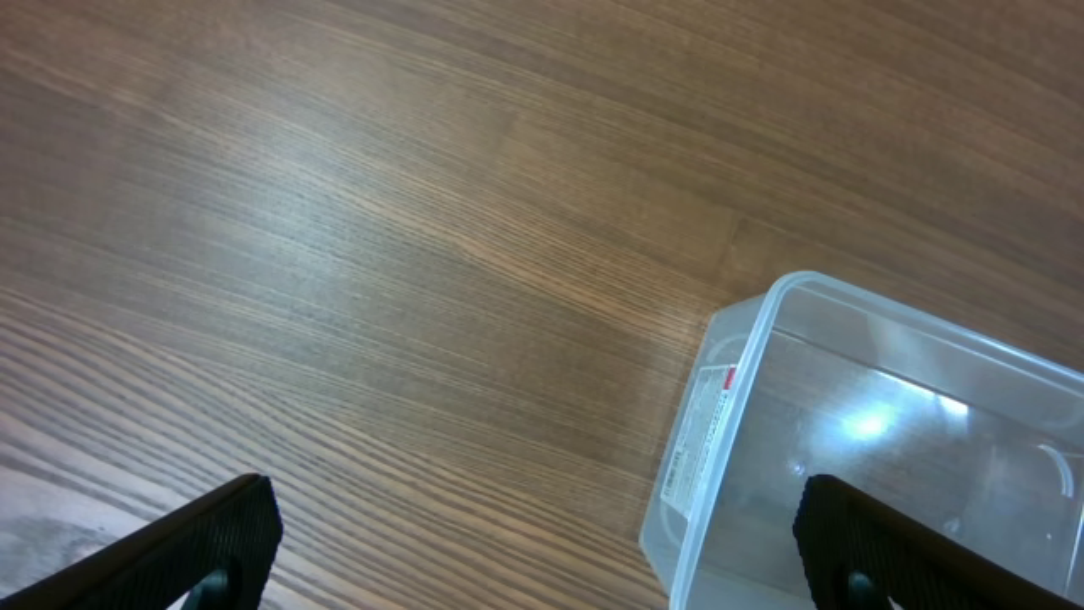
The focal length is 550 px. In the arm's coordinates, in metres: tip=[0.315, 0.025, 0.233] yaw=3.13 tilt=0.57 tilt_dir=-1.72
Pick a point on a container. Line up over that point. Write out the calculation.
Container: pixel (849, 388)
Where the gripper would land: (503, 404)
Gap right in the image ~ 0.229 m
Gap up in the image ~ 0.012 m
Image right, in the arm's axes = (cos(yaw), sin(yaw)) = (cos(3.13), sin(3.13)) = (-1.000, 0.012)
Image up, in the arm's axes = (-sin(yaw), cos(yaw)) = (-0.012, -1.000)
Move = gap right * image right + gap up * image up = 0.229 * (-1.000, 0.012) + 0.012 * (-0.012, -1.000) = (-0.229, -0.009) m
Target = tip + move = (0.315, 0.025) + (-0.229, -0.009) = (0.086, 0.016) m
Distance to move = sqrt((-0.229)**2 + (-0.009)**2) = 0.229 m
Lined up before moving (within 0.02 m)? 0.229 >= 0.02, so no
